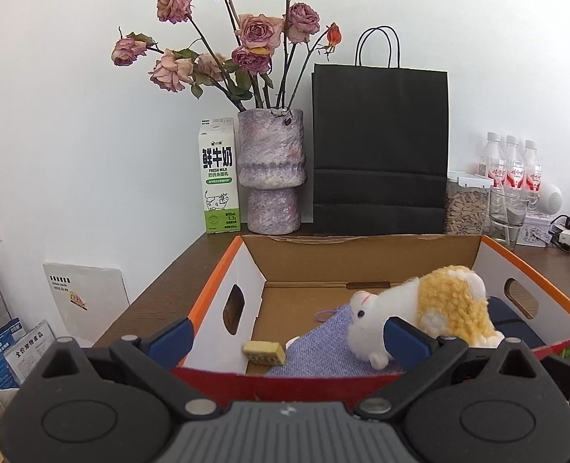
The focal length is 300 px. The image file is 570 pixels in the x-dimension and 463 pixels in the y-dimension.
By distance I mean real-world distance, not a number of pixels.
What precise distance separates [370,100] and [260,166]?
0.780 feet

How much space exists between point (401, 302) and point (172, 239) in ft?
2.180

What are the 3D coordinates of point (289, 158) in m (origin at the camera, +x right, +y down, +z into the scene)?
(0.009, -0.134, 0.537)

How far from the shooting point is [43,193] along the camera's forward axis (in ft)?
2.523

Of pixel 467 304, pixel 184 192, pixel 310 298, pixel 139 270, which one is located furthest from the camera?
pixel 139 270

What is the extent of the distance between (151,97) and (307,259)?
1.901ft

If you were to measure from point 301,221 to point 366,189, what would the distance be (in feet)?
0.559

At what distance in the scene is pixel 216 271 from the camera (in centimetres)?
27.2

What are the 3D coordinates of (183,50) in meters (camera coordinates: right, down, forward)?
(-0.184, -0.330, 0.450)

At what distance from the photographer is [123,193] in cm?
72.7

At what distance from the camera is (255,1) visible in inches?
20.91

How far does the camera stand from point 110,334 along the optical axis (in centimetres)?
28.5

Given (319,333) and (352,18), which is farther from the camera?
(352,18)

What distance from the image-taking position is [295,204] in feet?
1.944

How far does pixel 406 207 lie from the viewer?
53.0cm

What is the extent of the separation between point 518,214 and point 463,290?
43.9 centimetres

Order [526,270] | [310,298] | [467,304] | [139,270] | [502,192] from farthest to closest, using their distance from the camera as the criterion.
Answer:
1. [139,270]
2. [502,192]
3. [310,298]
4. [526,270]
5. [467,304]

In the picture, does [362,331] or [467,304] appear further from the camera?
[362,331]

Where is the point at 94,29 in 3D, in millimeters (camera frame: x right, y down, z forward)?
(-547, -590, 577)

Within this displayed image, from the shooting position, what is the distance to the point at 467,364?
0.256ft

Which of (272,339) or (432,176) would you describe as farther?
(432,176)

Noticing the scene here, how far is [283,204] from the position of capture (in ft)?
1.889

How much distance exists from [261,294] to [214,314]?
12.4 cm
